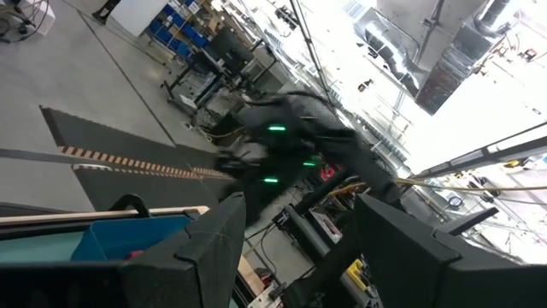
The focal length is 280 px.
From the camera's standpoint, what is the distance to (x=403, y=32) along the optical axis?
358.8cm

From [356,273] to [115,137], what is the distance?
7.582 ft

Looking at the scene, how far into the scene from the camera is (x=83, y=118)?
2299 mm

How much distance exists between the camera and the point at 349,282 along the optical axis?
1013mm

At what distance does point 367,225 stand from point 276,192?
1.020 ft

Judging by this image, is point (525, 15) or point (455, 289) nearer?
point (455, 289)

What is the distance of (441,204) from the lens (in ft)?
15.221

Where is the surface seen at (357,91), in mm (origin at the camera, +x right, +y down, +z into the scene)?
(1485, -1190, 5020)

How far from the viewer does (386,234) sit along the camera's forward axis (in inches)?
3.17

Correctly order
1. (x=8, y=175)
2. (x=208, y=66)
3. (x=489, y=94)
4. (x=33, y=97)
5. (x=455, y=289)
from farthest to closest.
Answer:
(x=208, y=66), (x=489, y=94), (x=33, y=97), (x=8, y=175), (x=455, y=289)

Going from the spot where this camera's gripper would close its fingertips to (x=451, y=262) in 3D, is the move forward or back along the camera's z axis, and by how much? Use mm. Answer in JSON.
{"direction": "back", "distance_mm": 52}

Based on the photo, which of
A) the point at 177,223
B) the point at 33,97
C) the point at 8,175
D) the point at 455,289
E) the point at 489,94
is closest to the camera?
the point at 455,289

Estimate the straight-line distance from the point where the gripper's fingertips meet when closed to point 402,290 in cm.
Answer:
4.7

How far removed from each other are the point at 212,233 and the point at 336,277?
1.949 ft

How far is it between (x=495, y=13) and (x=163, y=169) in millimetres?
3059

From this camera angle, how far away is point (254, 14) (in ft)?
16.889

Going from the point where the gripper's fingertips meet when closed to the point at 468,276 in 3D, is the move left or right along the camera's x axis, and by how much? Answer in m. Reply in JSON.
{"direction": "right", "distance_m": 0.026}

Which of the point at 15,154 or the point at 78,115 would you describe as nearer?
the point at 15,154

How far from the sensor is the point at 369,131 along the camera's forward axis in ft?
16.875

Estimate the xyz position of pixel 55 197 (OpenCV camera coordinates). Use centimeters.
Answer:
(-124.4, 22.9, 154.6)

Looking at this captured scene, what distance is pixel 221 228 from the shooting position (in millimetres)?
75

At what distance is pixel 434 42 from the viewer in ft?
10.643

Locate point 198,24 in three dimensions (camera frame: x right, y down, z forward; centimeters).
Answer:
(-142.4, -243.6, 506.9)

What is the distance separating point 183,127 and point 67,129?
1843 millimetres

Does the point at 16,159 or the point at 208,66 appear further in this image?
the point at 208,66

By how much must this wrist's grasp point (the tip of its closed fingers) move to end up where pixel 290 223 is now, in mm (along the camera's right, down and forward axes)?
(48, 253, 1016)

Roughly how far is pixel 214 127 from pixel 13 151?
10.058 ft
